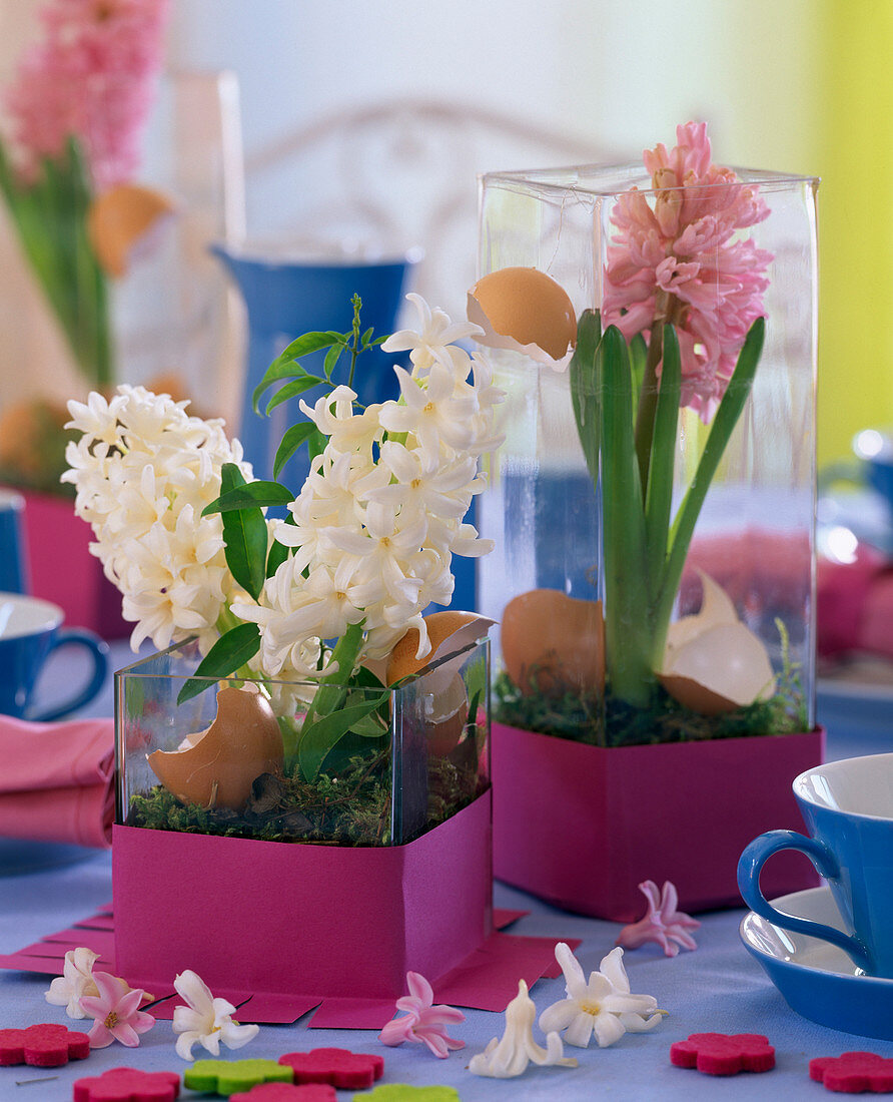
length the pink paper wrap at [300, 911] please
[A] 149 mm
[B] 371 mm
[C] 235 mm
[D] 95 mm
[A]
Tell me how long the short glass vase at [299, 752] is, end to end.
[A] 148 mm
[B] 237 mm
[A]
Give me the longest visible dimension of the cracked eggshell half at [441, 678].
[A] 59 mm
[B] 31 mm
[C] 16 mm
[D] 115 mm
[A]
